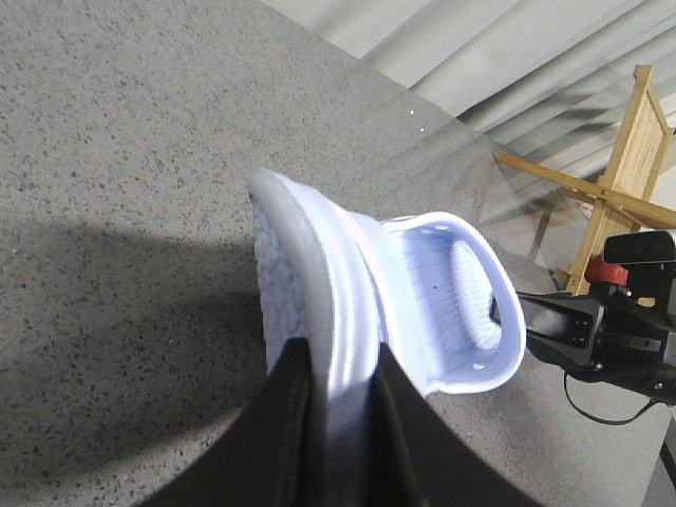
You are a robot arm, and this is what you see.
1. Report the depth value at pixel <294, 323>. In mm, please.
130
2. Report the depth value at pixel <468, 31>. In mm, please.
652
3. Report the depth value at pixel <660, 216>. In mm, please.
817
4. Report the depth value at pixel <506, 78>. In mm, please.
814
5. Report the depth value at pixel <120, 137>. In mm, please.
292
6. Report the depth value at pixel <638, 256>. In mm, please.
389
